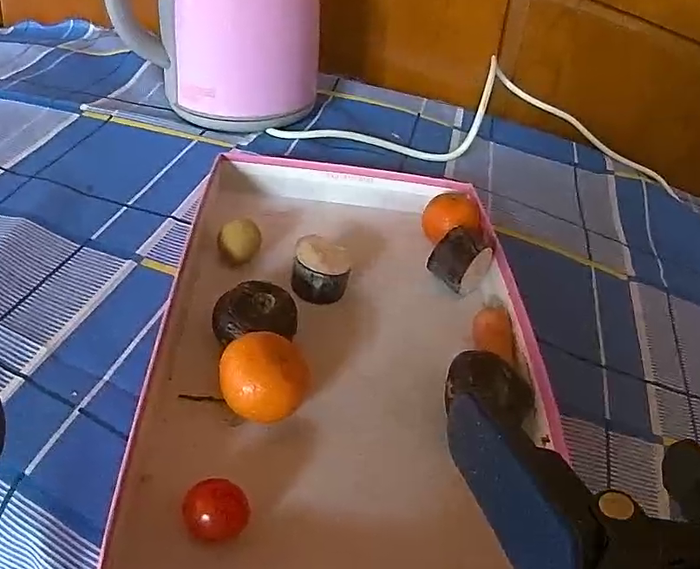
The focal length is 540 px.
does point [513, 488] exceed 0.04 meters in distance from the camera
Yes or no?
Yes.
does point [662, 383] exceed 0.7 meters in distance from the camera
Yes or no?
No.
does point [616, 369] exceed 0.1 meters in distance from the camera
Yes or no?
Yes.
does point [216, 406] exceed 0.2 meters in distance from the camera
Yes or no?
Yes.
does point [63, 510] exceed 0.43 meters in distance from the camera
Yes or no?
No.
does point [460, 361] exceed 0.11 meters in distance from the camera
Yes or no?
Yes.
